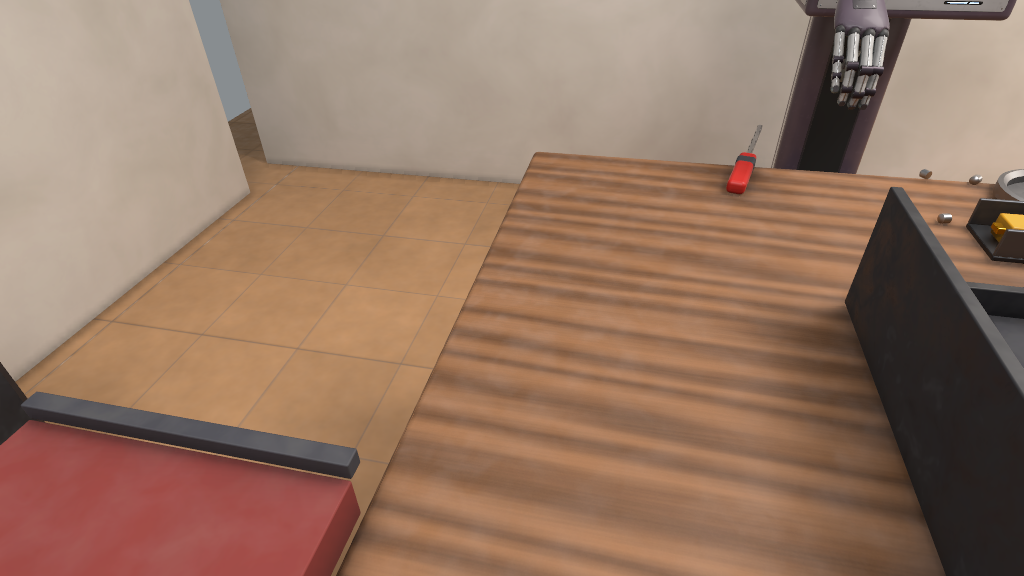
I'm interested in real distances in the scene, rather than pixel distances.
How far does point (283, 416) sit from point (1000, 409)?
153.8 cm

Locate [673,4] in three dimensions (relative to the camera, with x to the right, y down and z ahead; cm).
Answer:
(58.3, -102.3, 211.1)

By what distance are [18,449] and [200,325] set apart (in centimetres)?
146.2

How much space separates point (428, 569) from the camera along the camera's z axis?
0.504m

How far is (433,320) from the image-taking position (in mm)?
1904

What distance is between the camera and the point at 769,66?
2.160m

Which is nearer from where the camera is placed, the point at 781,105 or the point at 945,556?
the point at 945,556

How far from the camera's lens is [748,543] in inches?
20.33

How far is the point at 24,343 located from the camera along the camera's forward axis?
173.2 cm

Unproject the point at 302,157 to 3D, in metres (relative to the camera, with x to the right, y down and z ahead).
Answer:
(-1.022, -0.637, 2.853)

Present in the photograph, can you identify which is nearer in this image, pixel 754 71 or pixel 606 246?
pixel 606 246

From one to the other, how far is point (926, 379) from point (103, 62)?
2.305 meters

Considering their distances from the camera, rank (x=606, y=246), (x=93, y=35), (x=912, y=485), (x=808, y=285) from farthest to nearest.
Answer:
(x=93, y=35), (x=606, y=246), (x=808, y=285), (x=912, y=485)

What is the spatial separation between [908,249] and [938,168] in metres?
2.071

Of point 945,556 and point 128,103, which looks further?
point 128,103

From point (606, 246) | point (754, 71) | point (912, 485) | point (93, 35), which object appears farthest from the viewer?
point (754, 71)

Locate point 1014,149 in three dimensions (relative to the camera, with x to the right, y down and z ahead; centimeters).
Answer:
(184.1, -50.7, 214.3)

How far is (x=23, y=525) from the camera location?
0.491 meters

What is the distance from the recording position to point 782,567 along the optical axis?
1.636ft

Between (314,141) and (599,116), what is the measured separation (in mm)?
1354

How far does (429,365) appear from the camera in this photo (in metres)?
1.736

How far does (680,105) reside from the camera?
7.589 ft

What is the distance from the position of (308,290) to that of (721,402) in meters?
1.697
